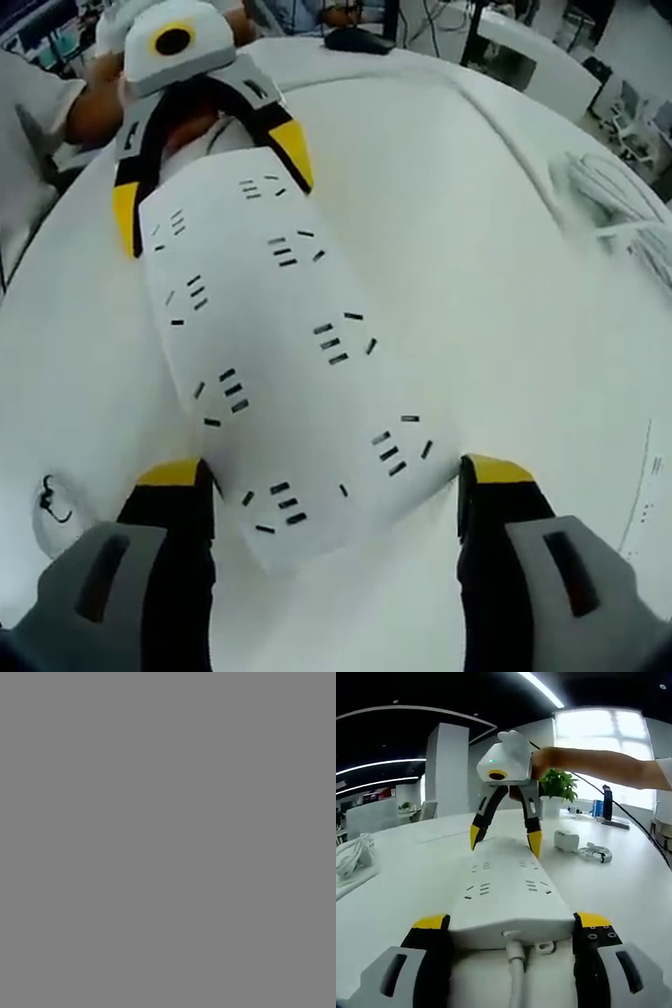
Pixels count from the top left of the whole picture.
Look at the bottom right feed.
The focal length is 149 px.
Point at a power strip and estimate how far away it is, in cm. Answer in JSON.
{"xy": [510, 894], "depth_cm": 10.6}
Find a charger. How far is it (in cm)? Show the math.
Location: (565, 841)
Edges: (564, 852), (568, 832)
Span in pixels = √((568 − 564)² + (852 − 832)²) = 20 px
Physical span ≈ 3.9 cm
Distance from the camera = focal length × physical span ÷ span in pixels = 149 × 3.9 ÷ 20 = 29.1 cm
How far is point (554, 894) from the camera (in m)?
0.113
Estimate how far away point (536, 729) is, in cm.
218.8
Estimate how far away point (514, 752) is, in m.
0.175
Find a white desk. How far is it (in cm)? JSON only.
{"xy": [389, 903], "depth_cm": 12.7}
